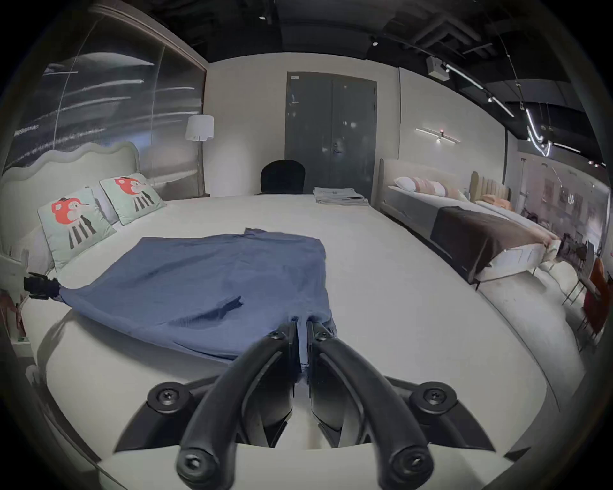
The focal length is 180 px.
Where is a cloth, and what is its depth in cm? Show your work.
Location: (348, 196)
Edges: (314, 195), (363, 197)
Size in the image = sqrt((363 - 314)^2 + (197 - 195)^2) = 49 px
Real size: about 29.0 cm
Depth = focal length * real size / size in the image = 180 * 29.0 / 49 = 106.5 cm
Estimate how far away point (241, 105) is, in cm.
210.8
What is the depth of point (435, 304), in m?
0.281
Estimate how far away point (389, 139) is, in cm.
243.3
